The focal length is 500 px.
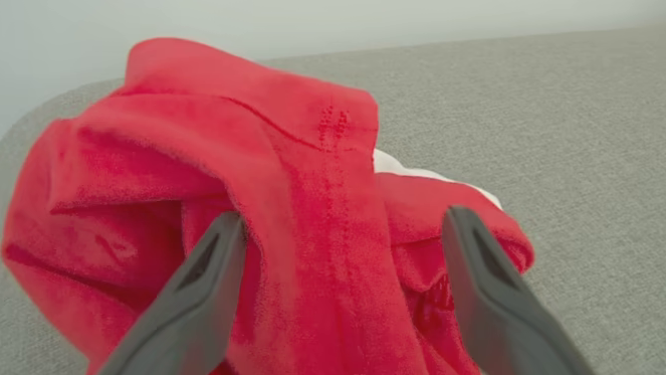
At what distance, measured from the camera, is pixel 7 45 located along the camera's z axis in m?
0.440

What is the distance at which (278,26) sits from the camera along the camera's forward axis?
0.489 meters

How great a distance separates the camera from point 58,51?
455 mm

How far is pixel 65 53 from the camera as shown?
1.501 ft
